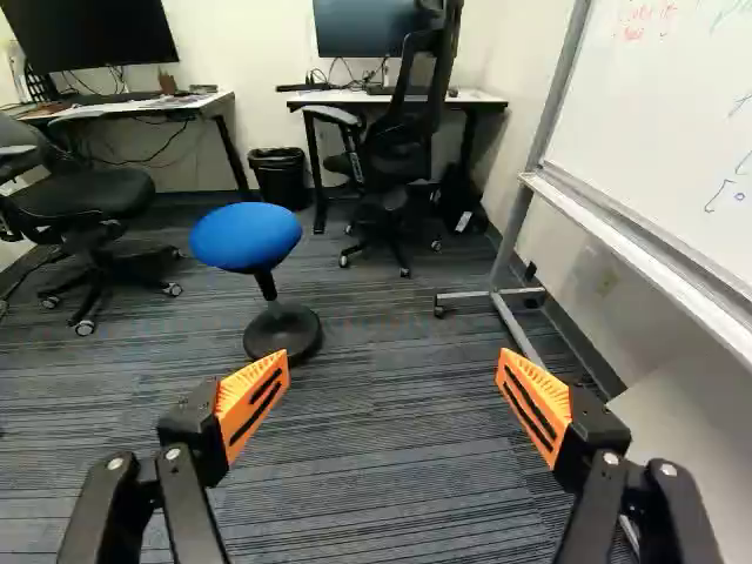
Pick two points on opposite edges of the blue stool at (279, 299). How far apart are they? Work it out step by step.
Physical span ~ 60.0 cm
Endpoints: (230, 206), (308, 354)
Span in the image = sqrt((308 - 230)**2 + (354 - 206)**2) = 167 px
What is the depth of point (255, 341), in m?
1.12
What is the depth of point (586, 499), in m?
0.09
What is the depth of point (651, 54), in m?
0.55
